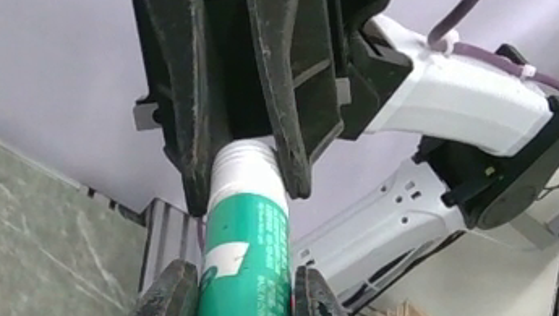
When you look at this picture and think about how far things are from the camera, which would you say is nearer, the surface at (99, 114) or the surface at (522, 261)?
surface at (99, 114)
Is the surface at (459, 174) further away from the camera than the surface at (15, 151)? (yes/no)
No
Which sits in front relative to the camera, the surface at (413, 232) or the surface at (420, 88)?
surface at (420, 88)
So how far away from us is the surface at (425, 112) in this picture (centimetres)?
44.8
What's the 3D distance the surface at (15, 151) to the surface at (522, 261) (centimetres)?
89.5
Could you work out the distance between the surface at (420, 88) and the surface at (459, 174) (centimetres)?
15.8
So how far is the surface at (99, 114) from the surface at (413, 232) (centimetres)?
42.9
